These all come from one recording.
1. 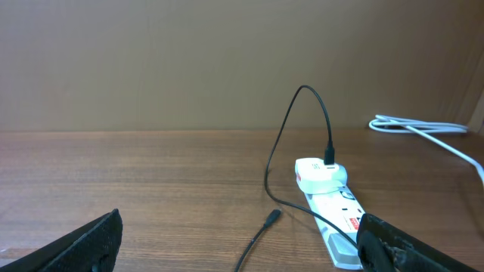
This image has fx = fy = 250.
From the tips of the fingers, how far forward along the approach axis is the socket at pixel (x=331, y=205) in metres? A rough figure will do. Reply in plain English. The forward distance from the fingertips along the approach axis to the socket at pixel (x=331, y=205) is 0.19 m.
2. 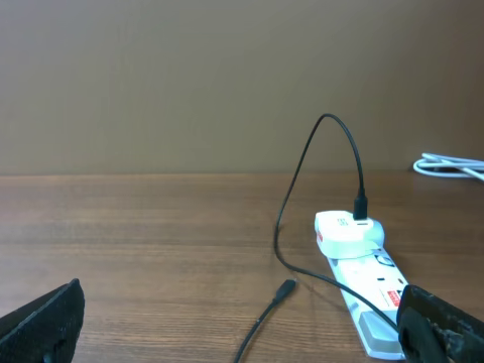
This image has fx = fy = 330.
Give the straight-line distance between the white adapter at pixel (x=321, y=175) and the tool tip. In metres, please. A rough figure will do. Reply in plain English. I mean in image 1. The distance separating the white adapter at pixel (x=321, y=175) from the fingertips is 0.27 m.
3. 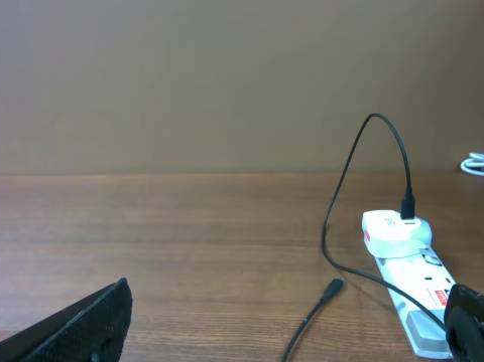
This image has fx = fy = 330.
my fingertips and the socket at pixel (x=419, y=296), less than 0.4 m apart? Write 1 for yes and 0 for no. 1
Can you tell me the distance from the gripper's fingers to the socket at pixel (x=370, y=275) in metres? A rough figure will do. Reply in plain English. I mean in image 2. The socket at pixel (x=370, y=275) lies roughly 0.27 m from the fingertips.
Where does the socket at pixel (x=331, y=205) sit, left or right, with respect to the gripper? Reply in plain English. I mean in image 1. The socket at pixel (x=331, y=205) lies to the gripper's right.
